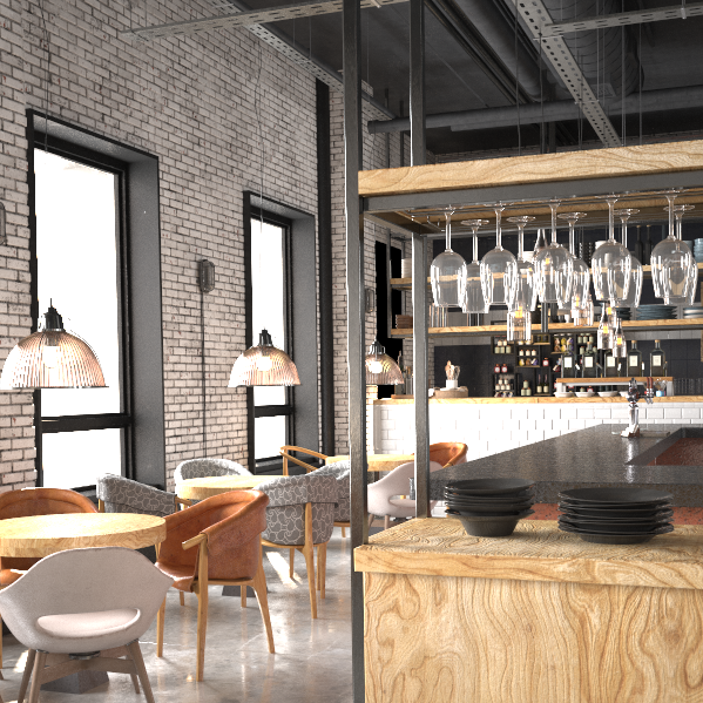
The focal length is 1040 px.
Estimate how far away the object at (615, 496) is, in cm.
281.4
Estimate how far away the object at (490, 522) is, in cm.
295.5
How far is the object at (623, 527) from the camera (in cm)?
281.5
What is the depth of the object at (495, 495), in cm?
295.4
